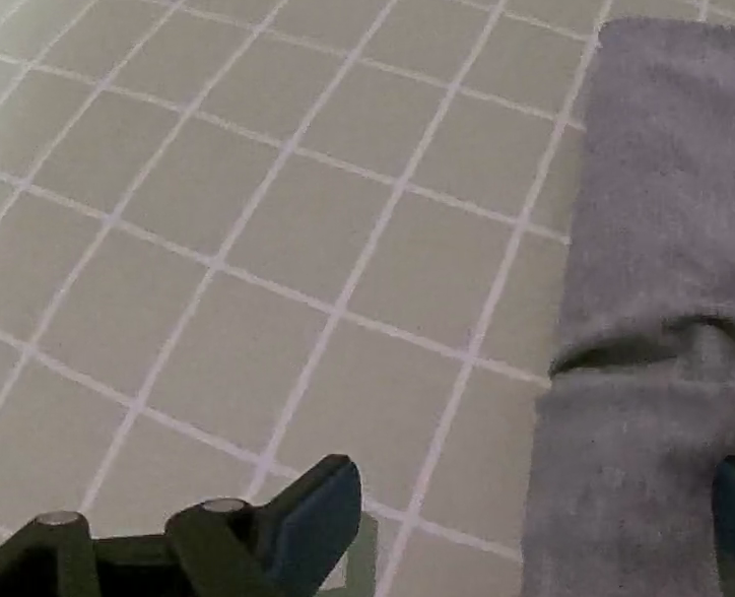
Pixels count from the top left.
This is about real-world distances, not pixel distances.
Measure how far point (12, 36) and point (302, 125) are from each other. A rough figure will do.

roughly 142 millimeters

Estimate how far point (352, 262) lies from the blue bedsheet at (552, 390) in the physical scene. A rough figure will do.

The camera can't see the blue bedsheet from here.

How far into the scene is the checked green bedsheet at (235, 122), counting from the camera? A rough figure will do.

roughly 254 millimeters

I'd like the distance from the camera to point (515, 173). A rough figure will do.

roughly 241 millimeters

